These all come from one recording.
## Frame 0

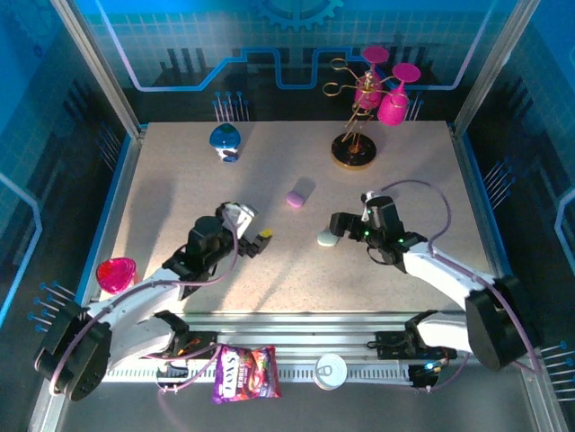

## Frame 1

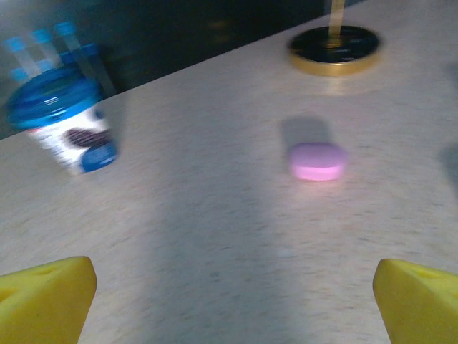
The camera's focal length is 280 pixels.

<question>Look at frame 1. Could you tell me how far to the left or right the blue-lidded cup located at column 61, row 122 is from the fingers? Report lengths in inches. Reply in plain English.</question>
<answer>7.5 inches left, roughly.</answer>
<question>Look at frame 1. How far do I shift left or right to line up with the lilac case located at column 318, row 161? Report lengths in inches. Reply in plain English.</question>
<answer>Probably 3.4 inches right.</answer>
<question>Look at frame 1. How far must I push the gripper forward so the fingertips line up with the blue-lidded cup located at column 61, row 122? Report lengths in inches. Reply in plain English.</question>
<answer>That'd be 8.8 inches.</answer>
